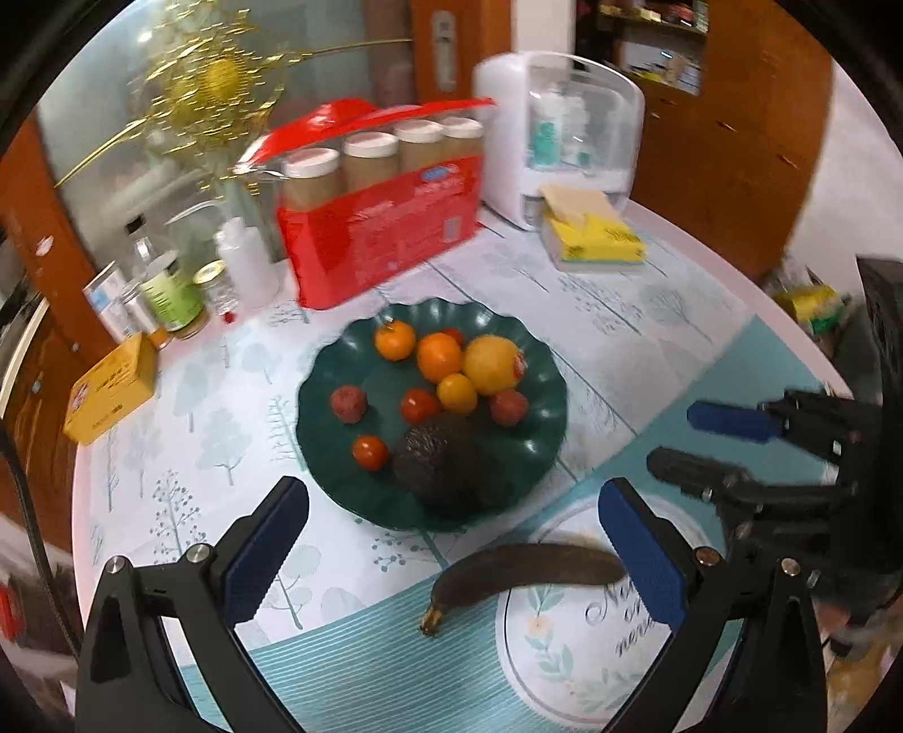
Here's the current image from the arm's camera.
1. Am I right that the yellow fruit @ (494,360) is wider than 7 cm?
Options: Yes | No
No
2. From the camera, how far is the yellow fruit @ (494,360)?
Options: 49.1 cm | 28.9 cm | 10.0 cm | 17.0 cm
28.9 cm
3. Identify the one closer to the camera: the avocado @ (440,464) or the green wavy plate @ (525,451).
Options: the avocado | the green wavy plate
the avocado
